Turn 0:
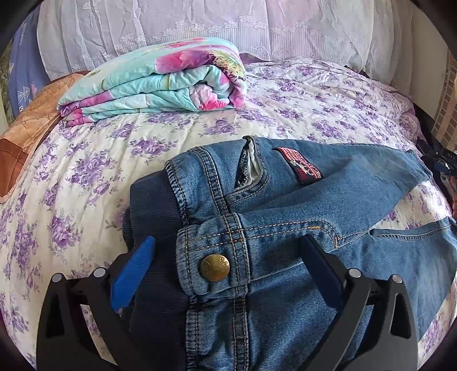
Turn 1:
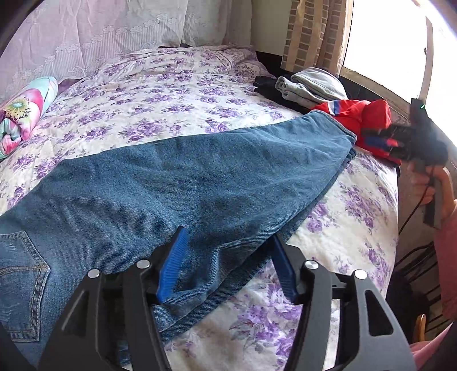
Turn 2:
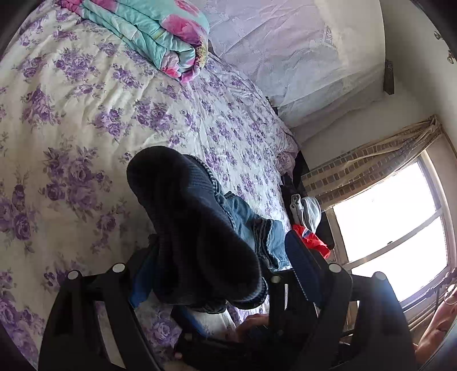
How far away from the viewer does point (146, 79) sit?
24.1 cm.
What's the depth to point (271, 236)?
39.3 cm.
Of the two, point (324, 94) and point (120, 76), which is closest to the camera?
Point (120, 76).
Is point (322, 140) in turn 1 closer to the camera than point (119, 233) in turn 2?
Nope.
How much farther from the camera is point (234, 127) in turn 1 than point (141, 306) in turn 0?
18.6 cm.
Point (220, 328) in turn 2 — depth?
17.6 cm.
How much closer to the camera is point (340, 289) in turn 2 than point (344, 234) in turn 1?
7.4 cm.
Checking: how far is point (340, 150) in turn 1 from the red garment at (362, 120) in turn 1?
18.2 cm.
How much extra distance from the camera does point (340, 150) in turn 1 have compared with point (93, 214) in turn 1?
11.7 cm.
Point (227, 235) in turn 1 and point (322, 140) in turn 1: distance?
22.4 cm.
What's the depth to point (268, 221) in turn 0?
10.4 cm.
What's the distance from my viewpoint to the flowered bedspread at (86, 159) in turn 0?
19.1 cm.
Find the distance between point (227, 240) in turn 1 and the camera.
10.9 cm.
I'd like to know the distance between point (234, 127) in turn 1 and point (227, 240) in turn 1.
20.7 cm.
